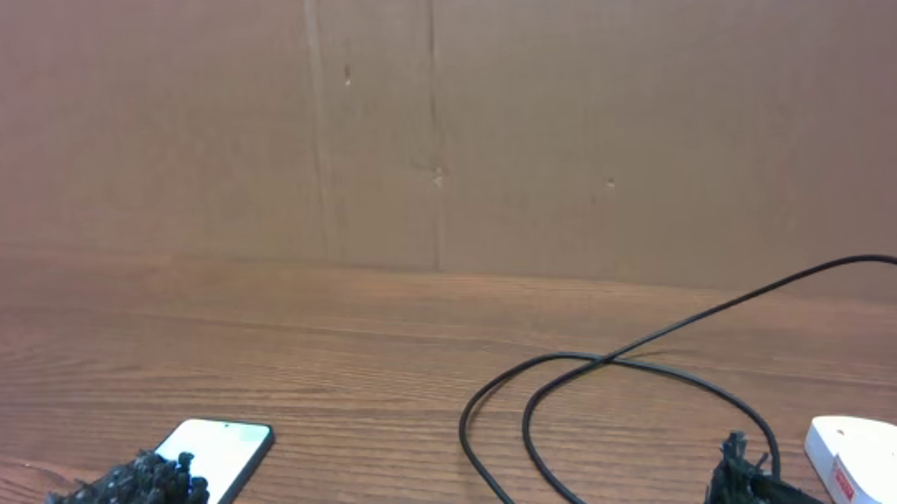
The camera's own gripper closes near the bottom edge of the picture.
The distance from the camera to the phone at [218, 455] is 36.4 centimetres.
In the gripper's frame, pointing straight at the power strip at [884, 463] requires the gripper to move down.
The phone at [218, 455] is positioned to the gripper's left.
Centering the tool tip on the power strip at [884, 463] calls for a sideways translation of 22.2 centimetres to the right.
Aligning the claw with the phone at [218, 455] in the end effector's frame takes 16.0 centimetres to the left and 18.5 centimetres down.
